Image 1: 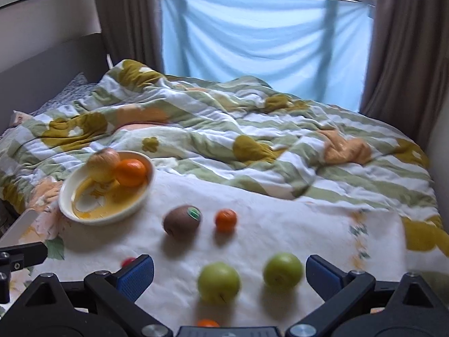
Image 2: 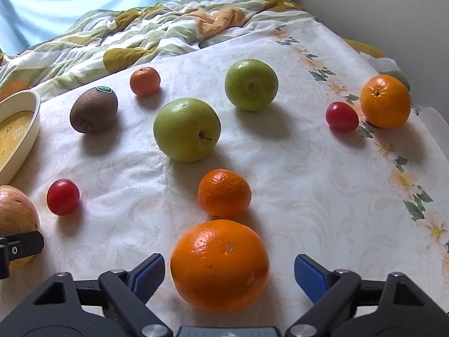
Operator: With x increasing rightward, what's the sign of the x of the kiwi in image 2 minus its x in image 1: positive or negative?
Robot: Negative
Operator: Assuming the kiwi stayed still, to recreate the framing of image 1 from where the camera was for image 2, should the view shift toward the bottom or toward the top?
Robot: Toward the top
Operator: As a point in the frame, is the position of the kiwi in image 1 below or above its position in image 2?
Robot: Below
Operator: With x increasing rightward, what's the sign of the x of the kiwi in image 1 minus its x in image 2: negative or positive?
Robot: Positive
